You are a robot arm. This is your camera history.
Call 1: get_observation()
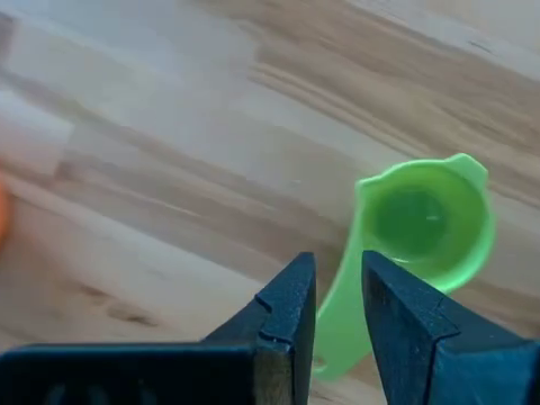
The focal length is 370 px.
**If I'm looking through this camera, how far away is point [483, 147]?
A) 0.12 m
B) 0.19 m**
B

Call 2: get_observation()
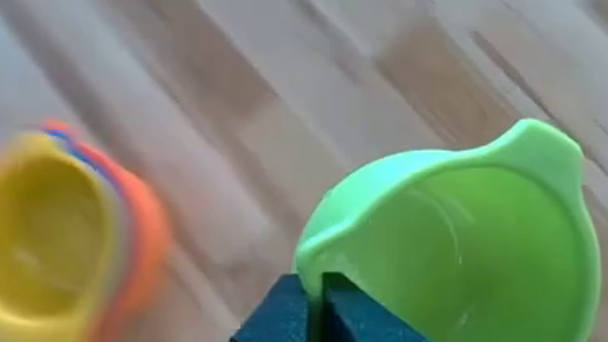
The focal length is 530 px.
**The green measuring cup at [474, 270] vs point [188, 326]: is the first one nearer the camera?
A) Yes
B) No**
A

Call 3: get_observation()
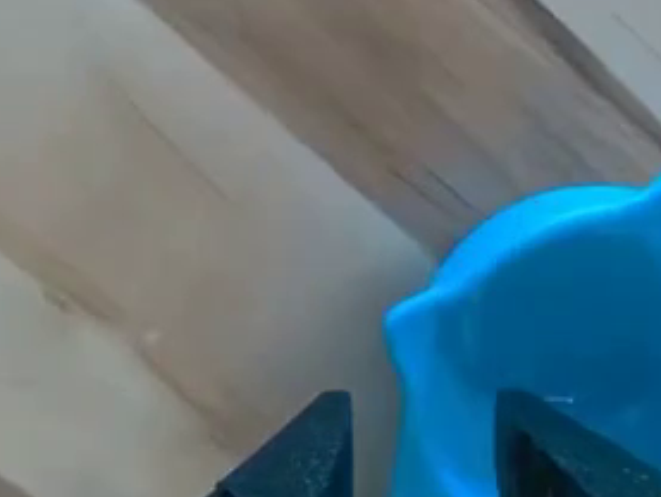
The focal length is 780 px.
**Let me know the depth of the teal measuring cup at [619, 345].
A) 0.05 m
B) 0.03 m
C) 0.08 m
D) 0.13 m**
D

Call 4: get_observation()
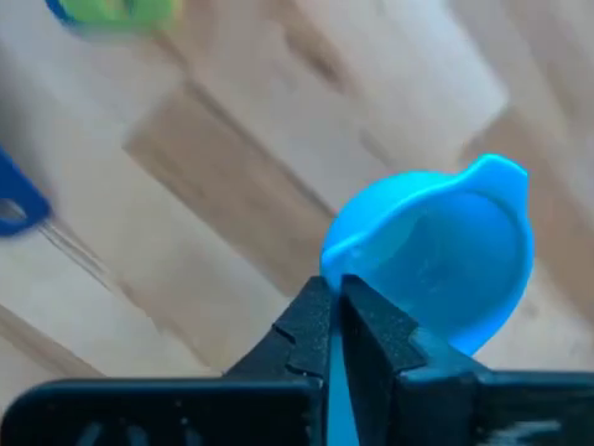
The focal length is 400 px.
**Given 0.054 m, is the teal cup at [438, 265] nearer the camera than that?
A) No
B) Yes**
A

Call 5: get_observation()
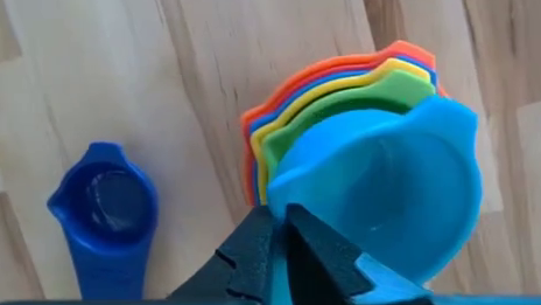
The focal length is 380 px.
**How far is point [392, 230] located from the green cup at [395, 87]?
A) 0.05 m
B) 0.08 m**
A

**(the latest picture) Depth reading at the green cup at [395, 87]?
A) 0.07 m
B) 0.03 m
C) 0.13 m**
C

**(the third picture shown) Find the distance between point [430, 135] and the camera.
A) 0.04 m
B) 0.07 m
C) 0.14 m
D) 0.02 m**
C

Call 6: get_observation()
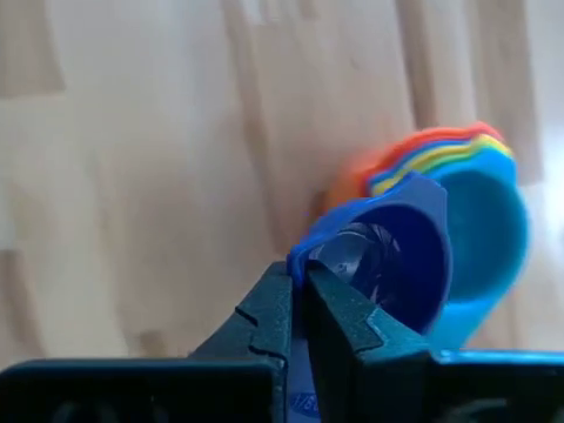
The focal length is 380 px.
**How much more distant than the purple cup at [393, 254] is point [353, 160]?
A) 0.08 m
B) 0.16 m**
A

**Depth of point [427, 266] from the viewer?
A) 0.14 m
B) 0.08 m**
A

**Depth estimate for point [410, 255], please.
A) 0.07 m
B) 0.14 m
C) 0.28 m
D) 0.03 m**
B

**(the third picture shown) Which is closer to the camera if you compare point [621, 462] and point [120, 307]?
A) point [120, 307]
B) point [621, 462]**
B

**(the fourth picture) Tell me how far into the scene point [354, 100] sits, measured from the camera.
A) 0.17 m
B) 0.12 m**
A

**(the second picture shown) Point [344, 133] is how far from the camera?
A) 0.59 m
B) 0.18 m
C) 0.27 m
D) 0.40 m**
C

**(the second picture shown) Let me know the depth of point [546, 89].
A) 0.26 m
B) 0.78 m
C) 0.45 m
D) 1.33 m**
A

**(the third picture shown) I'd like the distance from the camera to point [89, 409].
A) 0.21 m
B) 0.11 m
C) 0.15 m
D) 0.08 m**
C

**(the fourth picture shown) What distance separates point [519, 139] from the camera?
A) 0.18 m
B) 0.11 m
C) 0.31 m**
A

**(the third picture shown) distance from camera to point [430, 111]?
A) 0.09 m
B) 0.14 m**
B

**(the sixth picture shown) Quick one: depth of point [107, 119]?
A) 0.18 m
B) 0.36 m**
A

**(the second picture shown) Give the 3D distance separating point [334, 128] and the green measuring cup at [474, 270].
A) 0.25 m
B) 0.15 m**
B

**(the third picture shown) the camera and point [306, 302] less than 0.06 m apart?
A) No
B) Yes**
A

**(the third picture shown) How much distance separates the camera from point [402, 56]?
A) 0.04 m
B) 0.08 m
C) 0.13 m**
C

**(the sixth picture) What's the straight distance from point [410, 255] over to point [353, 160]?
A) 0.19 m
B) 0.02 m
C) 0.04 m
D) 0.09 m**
D

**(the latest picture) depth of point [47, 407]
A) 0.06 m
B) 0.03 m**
B

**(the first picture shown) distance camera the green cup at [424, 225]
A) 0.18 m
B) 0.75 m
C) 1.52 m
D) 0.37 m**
A

